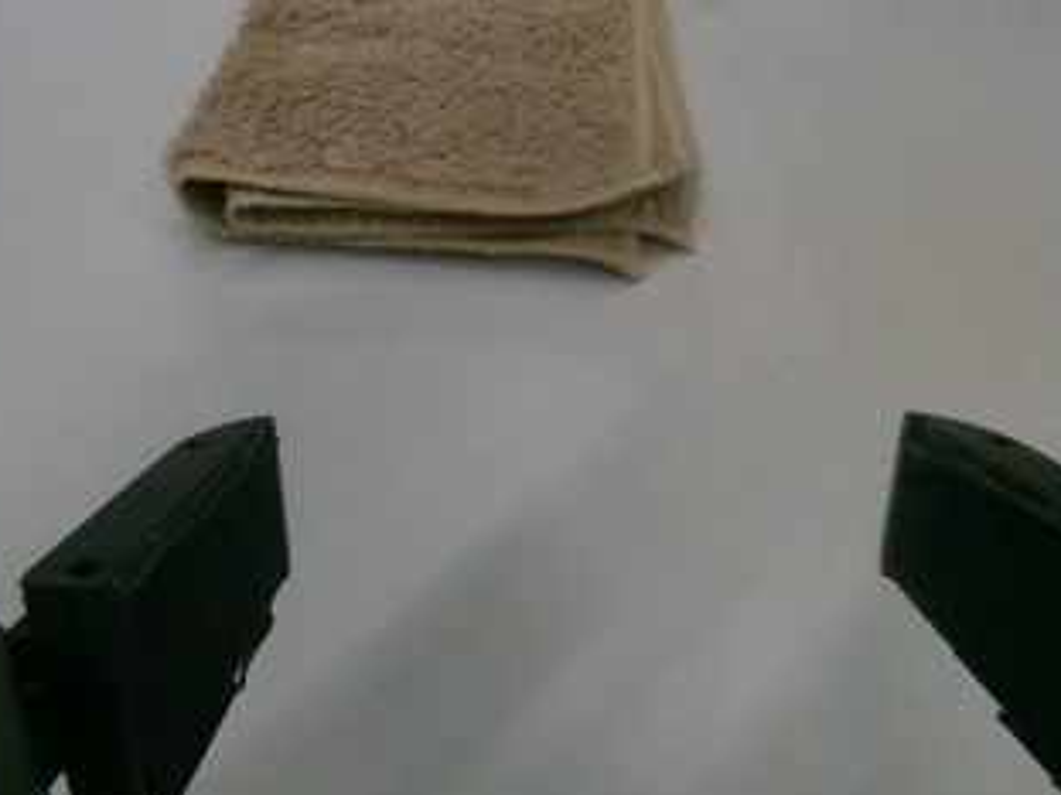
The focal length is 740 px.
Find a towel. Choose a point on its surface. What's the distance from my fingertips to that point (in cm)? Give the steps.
Where the fingertips would meet: pixel (572, 459), depth ≈ 11.4 cm
Towel: pixel (445, 127), depth ≈ 19.3 cm
Forward = object depth - fingertip depth = 19.3 - 11.4 = 7.9 cm
Right of the fingertips ≈ -2.6 cm
Down from the fingertips ≈ -8.1 cm
Distance = sqrt(forward^2 + right^2 + down^2) = sqrt(7.9^2 + (-2.6)^2 + (-8.1)^2) = 11.6 cm
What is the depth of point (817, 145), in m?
0.225
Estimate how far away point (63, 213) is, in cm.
20.0
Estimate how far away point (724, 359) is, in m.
0.182
